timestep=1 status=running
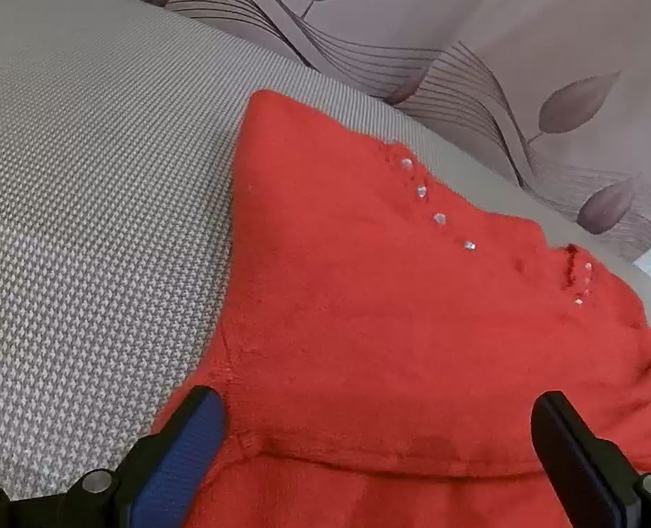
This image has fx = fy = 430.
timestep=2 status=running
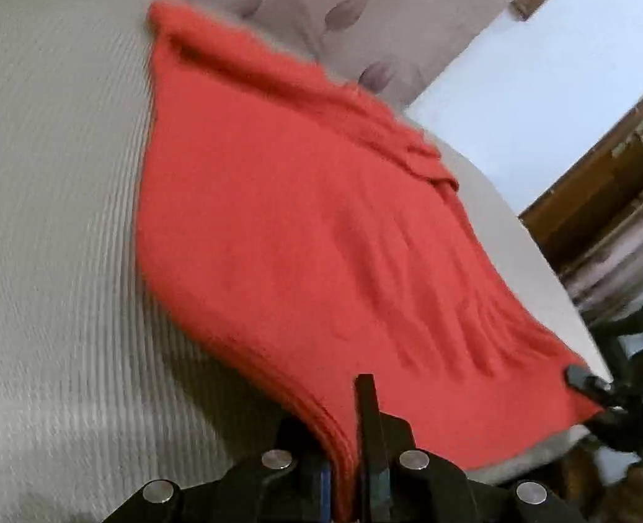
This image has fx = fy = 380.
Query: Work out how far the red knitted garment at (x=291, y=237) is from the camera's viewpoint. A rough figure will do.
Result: It's about 21 cm away.
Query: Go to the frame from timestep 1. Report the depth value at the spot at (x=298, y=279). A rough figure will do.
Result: Roughly 16 cm from the viewpoint.
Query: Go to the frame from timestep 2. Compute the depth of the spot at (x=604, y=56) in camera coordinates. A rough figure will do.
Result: Somewhere near 67 cm.
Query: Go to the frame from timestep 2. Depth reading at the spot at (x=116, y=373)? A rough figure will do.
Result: That's 11 cm.
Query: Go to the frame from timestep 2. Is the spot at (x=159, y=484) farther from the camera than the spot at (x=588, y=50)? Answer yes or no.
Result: No
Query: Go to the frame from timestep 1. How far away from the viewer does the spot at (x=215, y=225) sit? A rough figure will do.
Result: Approximately 16 cm.
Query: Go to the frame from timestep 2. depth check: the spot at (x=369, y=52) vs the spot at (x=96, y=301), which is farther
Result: I'd go with the spot at (x=369, y=52).
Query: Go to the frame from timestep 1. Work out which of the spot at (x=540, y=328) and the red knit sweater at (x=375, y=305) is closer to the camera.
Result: The red knit sweater at (x=375, y=305) is in front.
